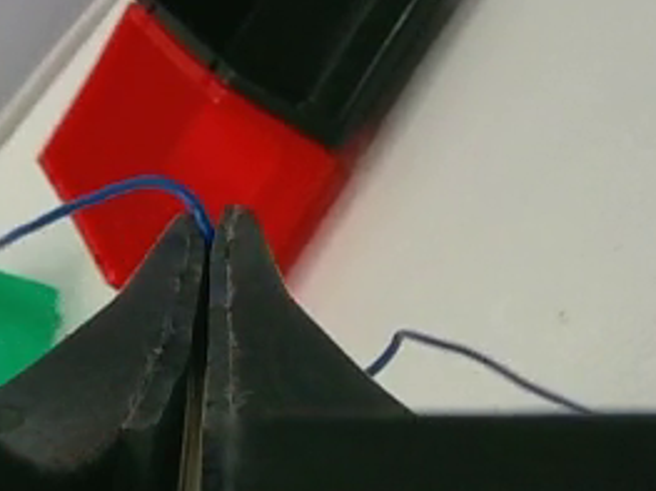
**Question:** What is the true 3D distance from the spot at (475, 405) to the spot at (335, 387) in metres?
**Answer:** 0.352

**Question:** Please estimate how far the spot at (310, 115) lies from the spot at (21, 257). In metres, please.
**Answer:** 0.359

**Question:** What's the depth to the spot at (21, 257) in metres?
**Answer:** 0.752

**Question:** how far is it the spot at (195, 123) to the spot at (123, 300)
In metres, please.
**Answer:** 0.532

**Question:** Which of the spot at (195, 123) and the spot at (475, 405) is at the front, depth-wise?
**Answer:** spot at (475, 405)

